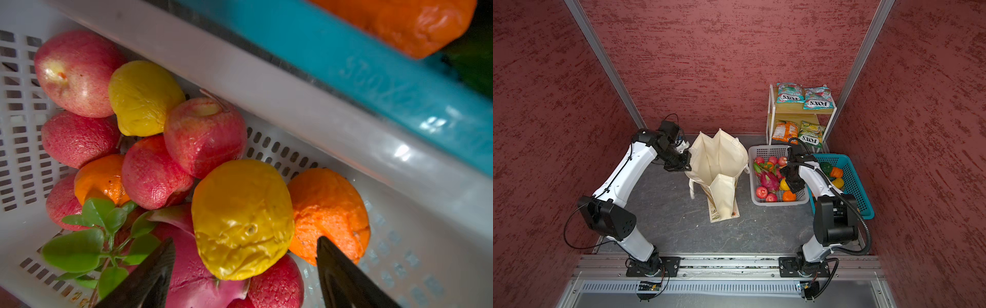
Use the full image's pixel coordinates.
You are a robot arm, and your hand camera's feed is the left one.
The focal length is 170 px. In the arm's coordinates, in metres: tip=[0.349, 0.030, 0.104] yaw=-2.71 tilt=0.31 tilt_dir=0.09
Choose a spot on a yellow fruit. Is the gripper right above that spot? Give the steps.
Yellow fruit: pixel (234, 197)
Where the gripper would land: (242, 248)
Gap right in the image ≈ -0.007 m
Gap up in the image ≈ 0.026 m
Image right, in the arm's axes = (cos(yaw), sin(yaw)) = (cos(-2.71), sin(-2.71)) = (-0.908, -0.418)
Image up, in the arm's axes = (-sin(yaw), cos(yaw)) = (0.418, -0.908)
Move = gap right * image right + gap up * image up = -0.007 * (-0.908, -0.418) + 0.026 * (0.418, -0.908) = (0.017, -0.021) m
Target = tip + move = (0.349, 0.030) + (0.017, -0.021) = (0.366, 0.009) m
Distance to move = sqrt(0.017^2 + (-0.021)^2) = 0.027 m
Lined up (within 0.02 m)? 0.027 >= 0.02, so no
